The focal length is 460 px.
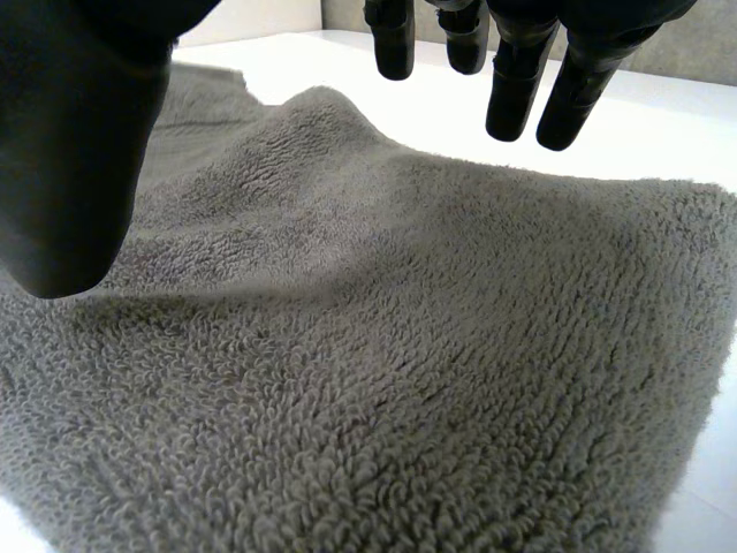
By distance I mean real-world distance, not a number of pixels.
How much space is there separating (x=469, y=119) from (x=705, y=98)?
26.5cm

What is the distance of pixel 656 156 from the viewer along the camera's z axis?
0.31 metres

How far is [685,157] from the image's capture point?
311mm

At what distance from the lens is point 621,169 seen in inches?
11.48

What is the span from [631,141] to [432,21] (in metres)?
0.50

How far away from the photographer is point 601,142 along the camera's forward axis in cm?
33.0

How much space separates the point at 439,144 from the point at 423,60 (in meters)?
0.32

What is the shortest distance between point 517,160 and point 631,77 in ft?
1.11

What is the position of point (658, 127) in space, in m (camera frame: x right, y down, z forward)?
(0.237, -0.118, 0.363)

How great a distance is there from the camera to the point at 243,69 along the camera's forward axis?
0.56m

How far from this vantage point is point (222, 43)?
0.75 meters

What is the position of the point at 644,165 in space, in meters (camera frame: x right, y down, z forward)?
(0.185, -0.071, 0.297)

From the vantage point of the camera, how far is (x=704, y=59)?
0.50 m

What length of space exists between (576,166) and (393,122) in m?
0.14

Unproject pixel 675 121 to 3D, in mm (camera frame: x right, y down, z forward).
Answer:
(260, -127, 376)

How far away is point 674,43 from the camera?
0.51 m

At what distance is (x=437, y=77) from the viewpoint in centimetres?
50.3
